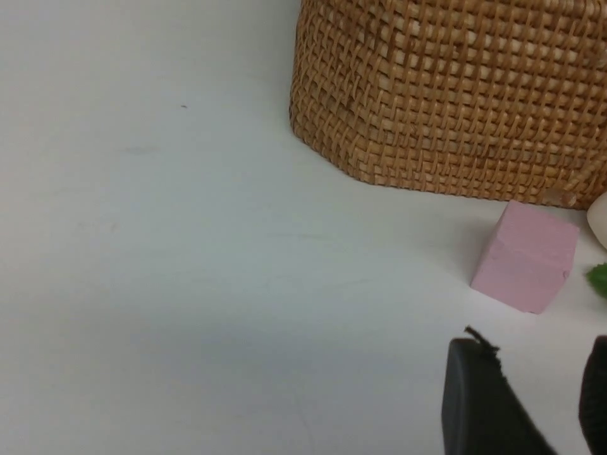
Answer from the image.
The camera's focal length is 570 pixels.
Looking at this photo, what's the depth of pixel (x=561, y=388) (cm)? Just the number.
23.2
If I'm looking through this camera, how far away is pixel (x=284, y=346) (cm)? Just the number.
22.6
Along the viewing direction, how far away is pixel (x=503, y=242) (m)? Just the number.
0.246
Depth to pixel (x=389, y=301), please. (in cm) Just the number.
25.2
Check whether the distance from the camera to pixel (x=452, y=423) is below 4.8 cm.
no
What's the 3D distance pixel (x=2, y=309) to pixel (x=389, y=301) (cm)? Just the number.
15.6
